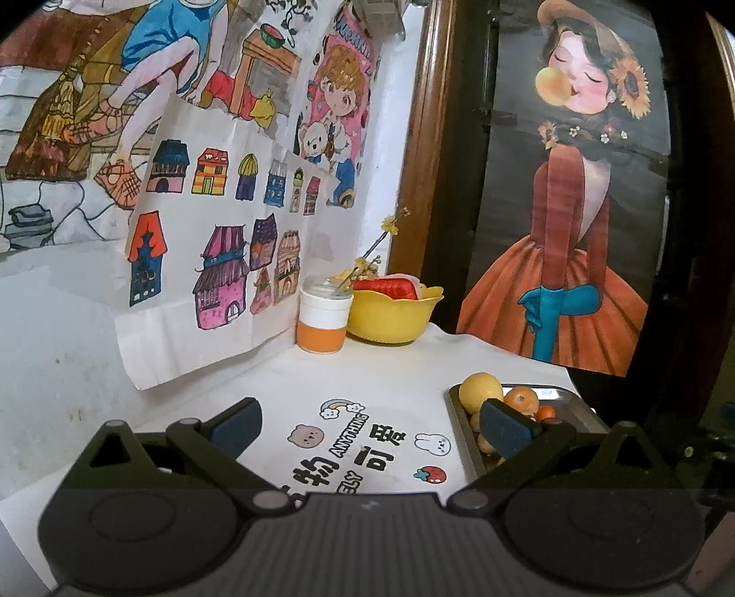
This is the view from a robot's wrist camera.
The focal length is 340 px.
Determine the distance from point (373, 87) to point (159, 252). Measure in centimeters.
56.7 centimeters
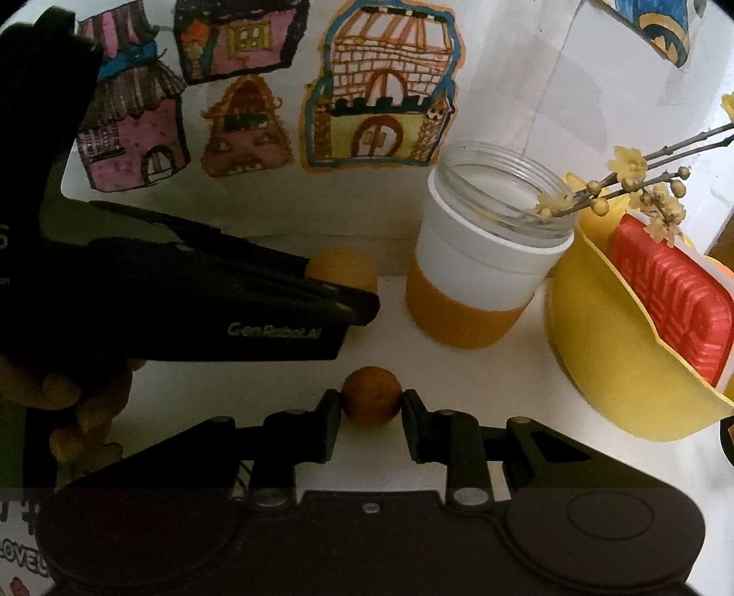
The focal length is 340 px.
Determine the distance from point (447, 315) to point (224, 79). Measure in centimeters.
17.2 centimeters
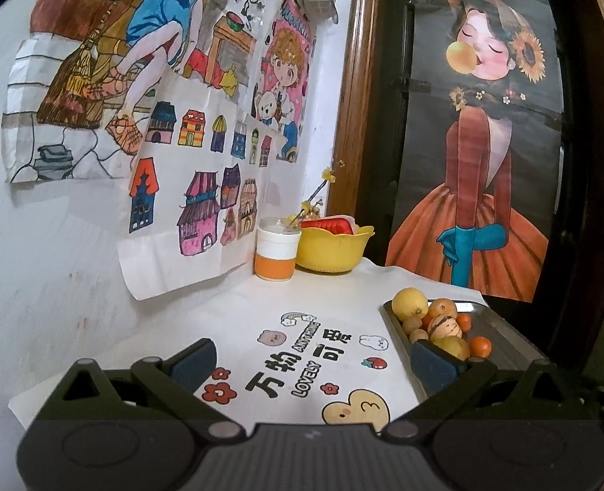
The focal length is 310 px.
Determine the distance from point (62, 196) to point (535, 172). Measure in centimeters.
120.2 centimeters
